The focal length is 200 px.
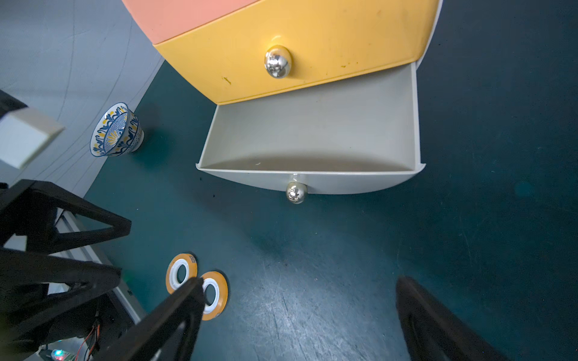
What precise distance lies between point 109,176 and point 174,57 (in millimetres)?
451

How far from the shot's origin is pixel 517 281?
0.17 metres

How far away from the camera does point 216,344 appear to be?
0.834 ft

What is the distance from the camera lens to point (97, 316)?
1.062 ft

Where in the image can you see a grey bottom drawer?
[343,183]

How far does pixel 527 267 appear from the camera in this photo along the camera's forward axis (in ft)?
0.57

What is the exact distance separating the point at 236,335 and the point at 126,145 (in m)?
0.42

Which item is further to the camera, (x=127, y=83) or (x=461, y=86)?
(x=127, y=83)

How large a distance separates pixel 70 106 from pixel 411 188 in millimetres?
729

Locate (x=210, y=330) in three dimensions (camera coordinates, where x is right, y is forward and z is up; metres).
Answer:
(-0.105, 0.263, -0.185)

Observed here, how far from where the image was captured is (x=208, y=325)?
0.27 metres

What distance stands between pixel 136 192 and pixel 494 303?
21.90 inches

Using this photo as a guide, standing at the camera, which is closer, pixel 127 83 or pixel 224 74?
pixel 224 74

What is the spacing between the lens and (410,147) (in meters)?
0.16

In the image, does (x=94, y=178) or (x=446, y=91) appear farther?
(x=94, y=178)

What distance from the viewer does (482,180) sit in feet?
0.68

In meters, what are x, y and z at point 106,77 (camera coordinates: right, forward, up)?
(-0.470, 0.511, 0.235)

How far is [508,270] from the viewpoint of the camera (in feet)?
0.58
